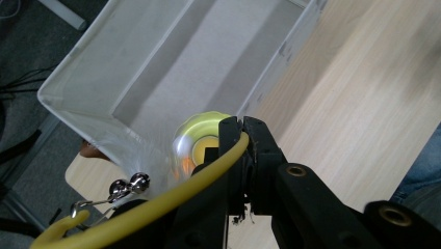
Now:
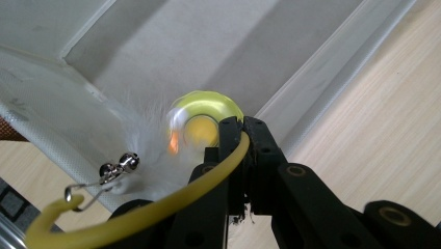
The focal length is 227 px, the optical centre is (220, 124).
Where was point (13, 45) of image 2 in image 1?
[87, 112]
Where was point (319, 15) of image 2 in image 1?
[268, 61]
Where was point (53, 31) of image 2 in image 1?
[106, 100]
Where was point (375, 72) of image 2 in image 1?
[316, 92]
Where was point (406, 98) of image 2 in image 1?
[342, 107]
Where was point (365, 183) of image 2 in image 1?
[323, 173]
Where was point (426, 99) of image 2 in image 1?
[359, 105]
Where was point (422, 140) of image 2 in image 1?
[362, 136]
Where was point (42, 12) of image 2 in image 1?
[100, 92]
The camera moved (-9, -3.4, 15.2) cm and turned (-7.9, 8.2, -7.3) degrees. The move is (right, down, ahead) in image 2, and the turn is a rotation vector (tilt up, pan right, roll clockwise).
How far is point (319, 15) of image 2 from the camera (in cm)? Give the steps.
Match in image 1: (268, 61)
Lens distortion: small
With the camera's turn undone = (268, 61) rotated by (7.9, -8.2, 7.3) degrees = (246, 32)
Parallax in x = 246 - 319 = -73 px
Pixels from centre = 246 - 220 = 26 px
Depth = (focal length * move right - pixels from centre * move ahead) / parallax = (227 * (-9) - 26 * 15.2) / (-73) = (-2043 - 395.2) / (-73) = -2438.2 / (-73) = 33.4 cm
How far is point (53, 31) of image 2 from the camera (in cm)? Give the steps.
Match in image 1: (106, 100)
Lens distortion: small
With the camera's turn undone = (106, 100) rotated by (7.9, -8.2, 7.3) degrees = (64, 46)
Parallax in y = 46 - 31 = 15 px
Pixels from centre = 46 - 124 = -78 px
Depth = (focal length * move down - pixels from centre * move ahead) / parallax = (227 * (-3.4) - (-78) * 15.2) / 15 = (-771.8 - (-1185.6)) / 15 = 413.8 / 15 = 27.6 cm
